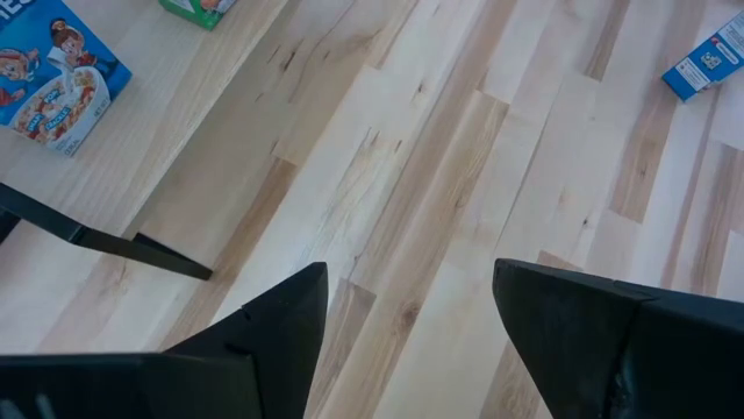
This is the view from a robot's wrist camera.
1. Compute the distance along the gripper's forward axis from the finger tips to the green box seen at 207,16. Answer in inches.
7.6 in.
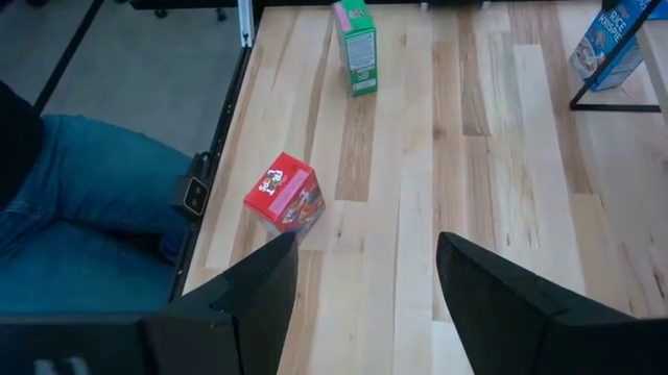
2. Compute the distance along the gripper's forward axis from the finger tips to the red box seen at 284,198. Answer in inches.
9.1 in.
